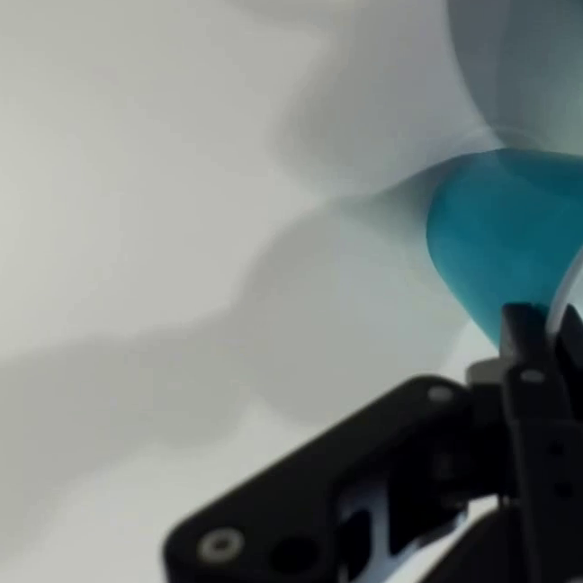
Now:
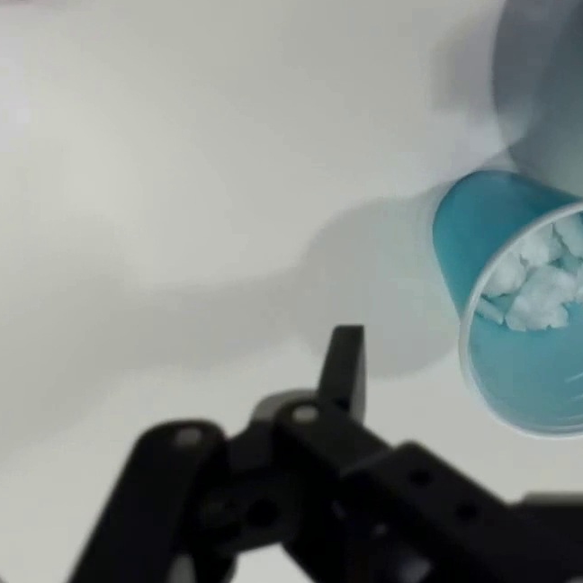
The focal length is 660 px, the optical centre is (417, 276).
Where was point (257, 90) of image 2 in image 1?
[140, 85]
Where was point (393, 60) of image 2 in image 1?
[319, 17]
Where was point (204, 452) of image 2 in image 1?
on the gripper
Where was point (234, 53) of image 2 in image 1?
[96, 38]
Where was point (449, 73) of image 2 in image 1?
[393, 24]
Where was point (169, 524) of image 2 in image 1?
on the gripper
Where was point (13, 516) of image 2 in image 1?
out of view
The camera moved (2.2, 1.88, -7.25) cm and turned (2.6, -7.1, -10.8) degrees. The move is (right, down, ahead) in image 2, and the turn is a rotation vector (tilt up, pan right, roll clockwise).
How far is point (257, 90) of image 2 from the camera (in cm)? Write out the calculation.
In image 1: (140, 85)
Lens distortion: small
Corrected for the turn = (140, 85) rotated by (-2.6, 7.1, 10.8) degrees = (270, 85)
Shift in x = 270 − 257 = 13 px
Pixels from centre = 270 − 417 = -147 px
Depth = (focal length × move right − pixels from centre × move ahead) ÷ shift = (660 × 2.2 − (-147) × (-7.25)) ÷ 13 = (1452 − 1065.75) ÷ 13 = 386.25 ÷ 13 = 29.7 cm
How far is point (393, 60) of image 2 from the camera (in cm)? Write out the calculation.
In image 1: (319, 17)
Lens distortion: small
Corrected for the turn = (319, 17) rotated by (-2.6, 7.1, 10.8) degrees = (448, 47)
Shift in x = 448 − 393 = 55 px
Pixels from centre = 448 − 417 = 31 px
Depth = (focal length × move right − pixels from centre × move ahead) ÷ shift = (660 × 2.2 − 31 × (-7.25)) ÷ 55 = (1452 − (-224.75)) ÷ 55 = 1676.75 ÷ 55 = 30.5 cm
